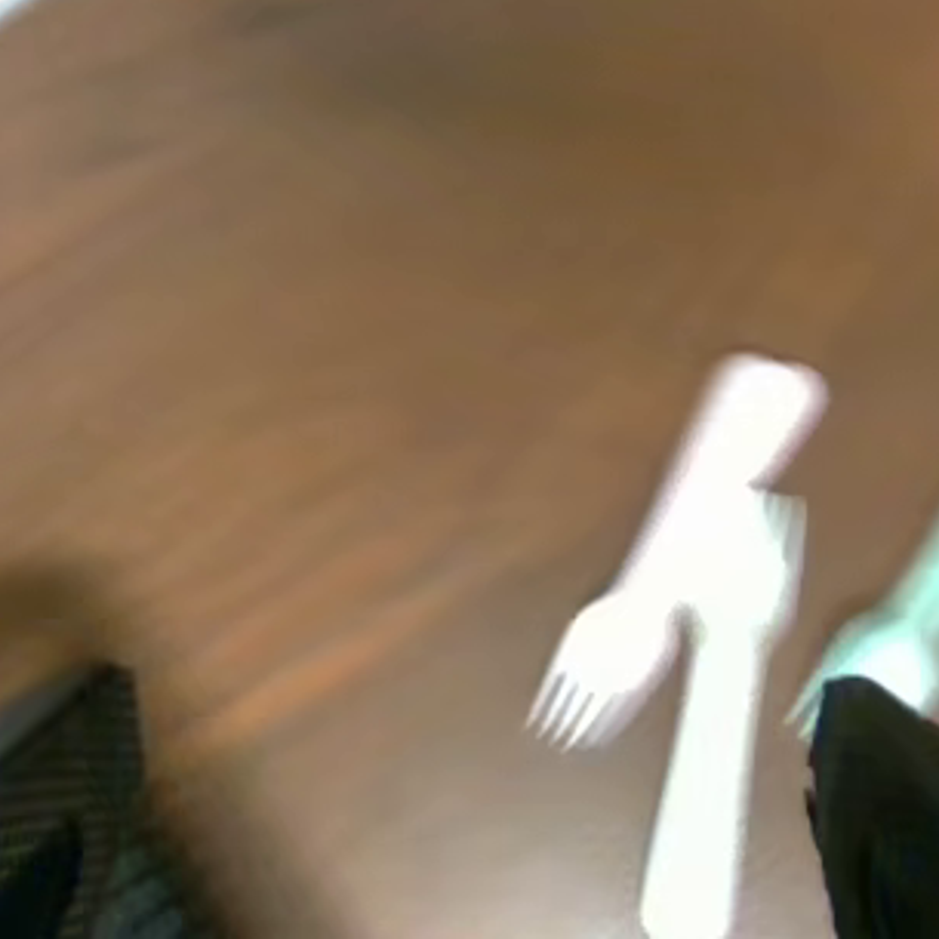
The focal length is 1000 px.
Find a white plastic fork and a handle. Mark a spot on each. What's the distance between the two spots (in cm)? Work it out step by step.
White plastic fork: at (761, 404), depth ≈ 37.8 cm
Handle: at (700, 820), depth ≈ 35.6 cm
Offset in the image plane ≈ 15.1 cm
Depth offset = 37.8 − 35.6 = 2.2 cm
Total distance = √(offset in the image plane² + depth offset²) = √(15.1² + 2.2²) = 15.3 cm
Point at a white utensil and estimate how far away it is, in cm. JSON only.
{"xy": [746, 589], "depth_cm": 36.8}
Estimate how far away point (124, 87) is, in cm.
45.3
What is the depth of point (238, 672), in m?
0.395
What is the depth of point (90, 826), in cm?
9.1
